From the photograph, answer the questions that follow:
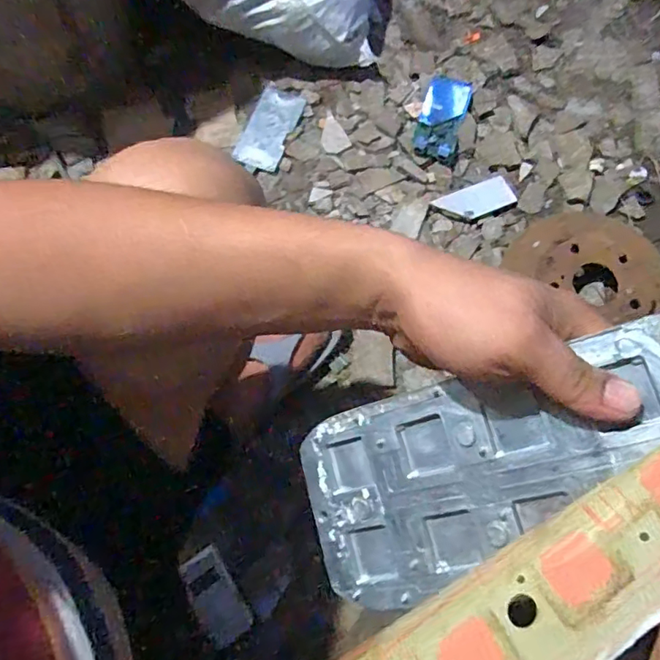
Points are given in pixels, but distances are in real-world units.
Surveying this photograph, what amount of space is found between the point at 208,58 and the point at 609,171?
666 mm

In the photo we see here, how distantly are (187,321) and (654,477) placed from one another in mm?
208

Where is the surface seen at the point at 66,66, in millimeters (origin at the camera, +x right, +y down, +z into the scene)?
(-407, -414, 878)

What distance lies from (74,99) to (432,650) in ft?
3.278

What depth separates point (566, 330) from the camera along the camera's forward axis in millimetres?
228

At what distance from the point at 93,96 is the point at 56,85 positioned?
53 mm

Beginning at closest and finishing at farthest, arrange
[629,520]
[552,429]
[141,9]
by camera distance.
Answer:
[629,520], [552,429], [141,9]

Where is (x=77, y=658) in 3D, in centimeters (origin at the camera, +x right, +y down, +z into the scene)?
(-12.9, 17.0, 31.2)

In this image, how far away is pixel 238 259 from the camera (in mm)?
246

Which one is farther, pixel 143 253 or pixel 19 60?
pixel 19 60

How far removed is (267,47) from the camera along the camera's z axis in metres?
0.846

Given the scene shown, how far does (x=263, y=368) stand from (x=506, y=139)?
1.727ft

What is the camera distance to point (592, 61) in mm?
862

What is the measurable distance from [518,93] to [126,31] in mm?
619

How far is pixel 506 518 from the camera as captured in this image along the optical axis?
0.806ft

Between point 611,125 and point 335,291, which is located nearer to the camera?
point 335,291

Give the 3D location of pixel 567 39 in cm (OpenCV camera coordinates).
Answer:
(41.4, -50.8, 87.7)

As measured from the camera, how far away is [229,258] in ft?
0.810

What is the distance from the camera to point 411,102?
87.2 centimetres

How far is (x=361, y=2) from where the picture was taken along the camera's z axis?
82.6 centimetres

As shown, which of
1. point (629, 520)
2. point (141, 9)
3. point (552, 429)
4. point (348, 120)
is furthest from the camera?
point (348, 120)

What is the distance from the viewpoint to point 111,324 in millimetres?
265
